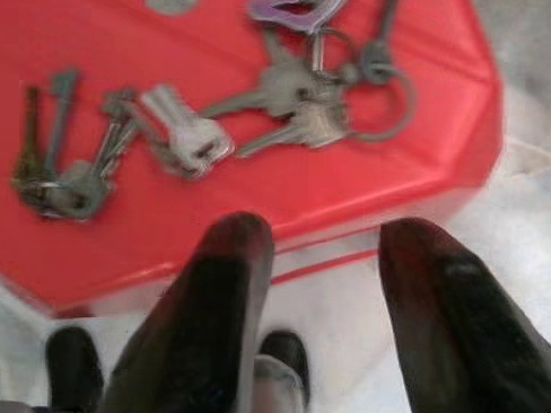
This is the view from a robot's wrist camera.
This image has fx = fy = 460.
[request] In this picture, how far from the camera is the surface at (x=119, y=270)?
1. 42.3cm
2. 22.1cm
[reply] 2
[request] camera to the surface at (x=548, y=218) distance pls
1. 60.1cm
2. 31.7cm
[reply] 1
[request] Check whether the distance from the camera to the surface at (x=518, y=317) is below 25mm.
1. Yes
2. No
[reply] 2
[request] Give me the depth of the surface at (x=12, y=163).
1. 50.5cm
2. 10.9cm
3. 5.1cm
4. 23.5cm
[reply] 4
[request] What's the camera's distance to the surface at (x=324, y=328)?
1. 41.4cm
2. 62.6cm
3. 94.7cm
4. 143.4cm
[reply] 2
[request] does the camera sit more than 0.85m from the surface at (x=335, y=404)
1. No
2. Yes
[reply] 1
